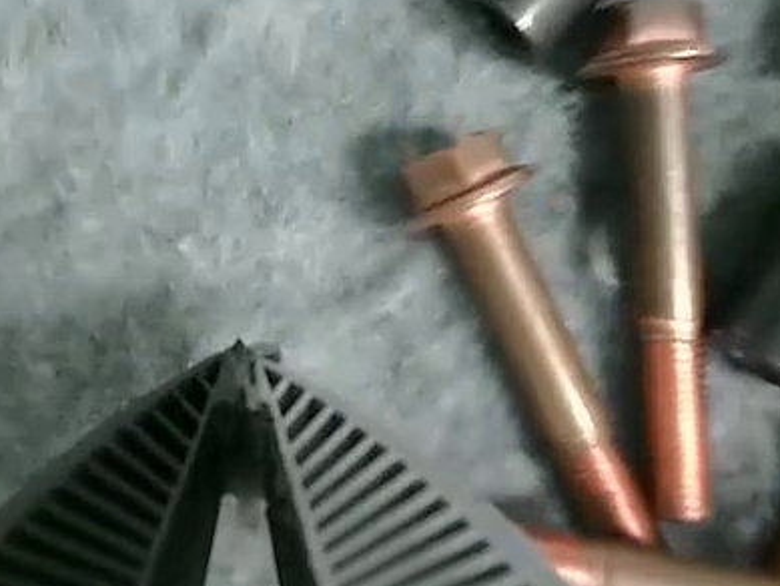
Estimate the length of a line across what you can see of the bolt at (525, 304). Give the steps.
Physical size: about 6.2 cm
Edge pixels: (447, 149), (644, 542)
Size in pixels = sqrt((644 - 447)^2 + (542 - 149)^2) = 440 px
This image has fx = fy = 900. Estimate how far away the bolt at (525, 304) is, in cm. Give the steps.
Distance = focal length * physical size / size in pixels = 900 * 6.2 / 440 = 12.7 cm
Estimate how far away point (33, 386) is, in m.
0.142
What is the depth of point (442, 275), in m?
0.137
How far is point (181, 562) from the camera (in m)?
0.101
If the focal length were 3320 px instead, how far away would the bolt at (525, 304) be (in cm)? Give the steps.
Distance = focal length * physical size / size in pixels = 3320 * 6.2 / 440 = 46.8 cm
